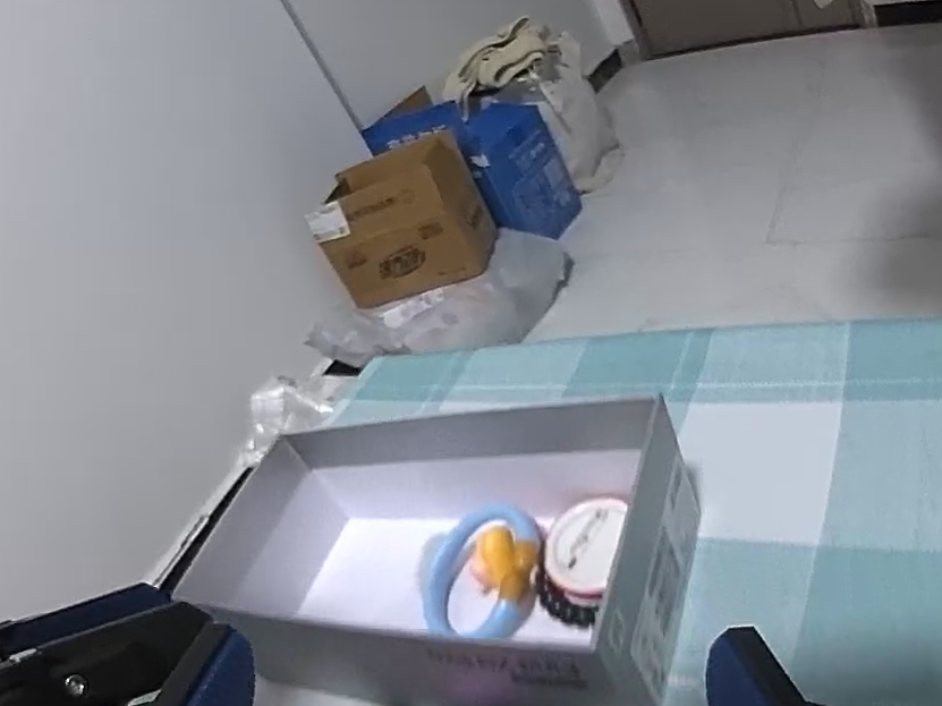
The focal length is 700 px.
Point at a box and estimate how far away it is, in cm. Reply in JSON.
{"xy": [404, 223], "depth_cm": 112.5}
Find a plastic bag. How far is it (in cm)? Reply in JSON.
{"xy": [498, 306], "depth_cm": 114.9}
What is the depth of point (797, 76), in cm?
162.1
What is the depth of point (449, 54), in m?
1.536
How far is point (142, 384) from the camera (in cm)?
100.4
